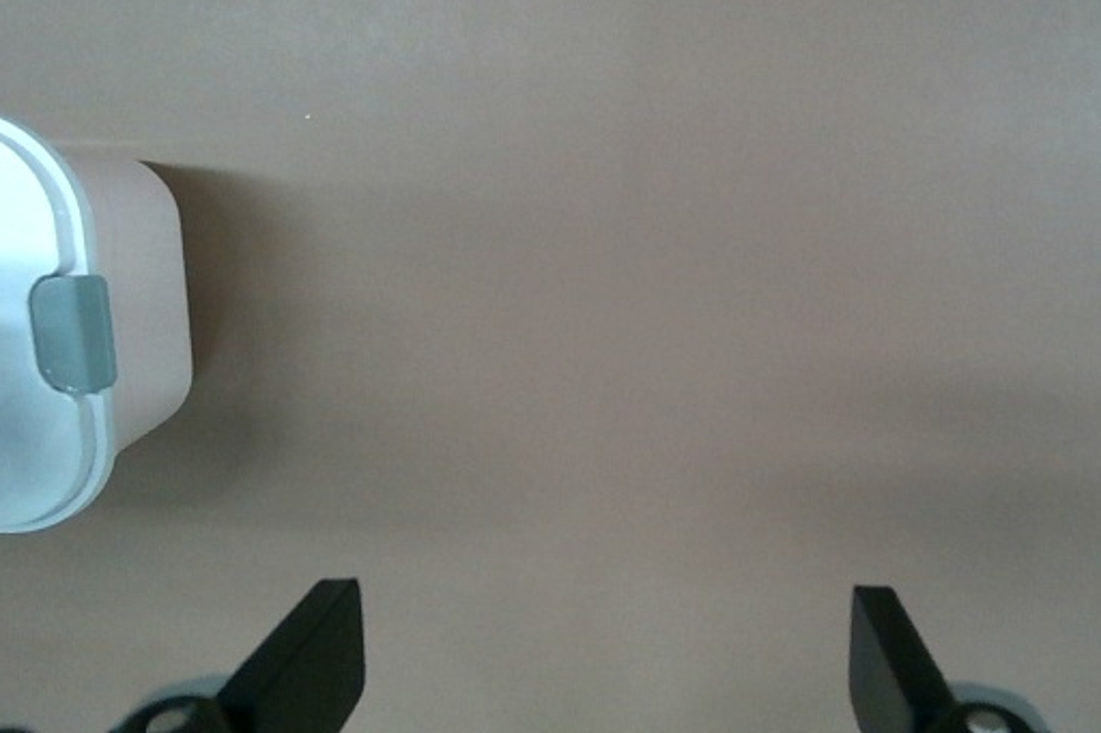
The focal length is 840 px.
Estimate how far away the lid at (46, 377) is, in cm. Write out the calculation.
True size ≈ 21.3 cm
Opposite edges: (46, 145), (46, 525)
Size in the image = 525 − 145 = 380 px
Distance from the camera = focal length × true size ÷ size in the image = 840 × 21.3 ÷ 380 = 47.1 cm
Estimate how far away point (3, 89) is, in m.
0.571
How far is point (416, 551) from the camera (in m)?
0.634
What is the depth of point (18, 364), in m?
0.441
